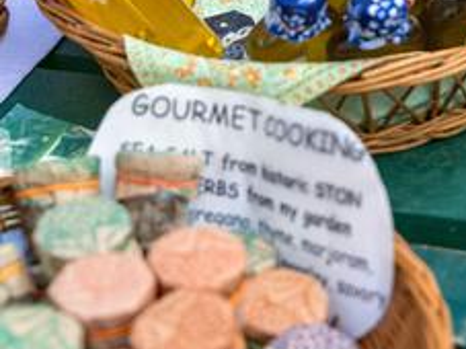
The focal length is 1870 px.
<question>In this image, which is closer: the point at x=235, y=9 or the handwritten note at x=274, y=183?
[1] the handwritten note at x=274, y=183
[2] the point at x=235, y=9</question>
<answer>1</answer>
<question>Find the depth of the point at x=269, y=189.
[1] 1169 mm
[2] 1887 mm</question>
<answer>1</answer>
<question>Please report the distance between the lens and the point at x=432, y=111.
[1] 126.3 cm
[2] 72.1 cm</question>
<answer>1</answer>
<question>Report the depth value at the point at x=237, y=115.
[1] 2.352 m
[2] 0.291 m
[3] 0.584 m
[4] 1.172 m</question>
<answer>4</answer>
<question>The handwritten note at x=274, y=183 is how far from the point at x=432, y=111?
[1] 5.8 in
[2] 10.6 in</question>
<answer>1</answer>
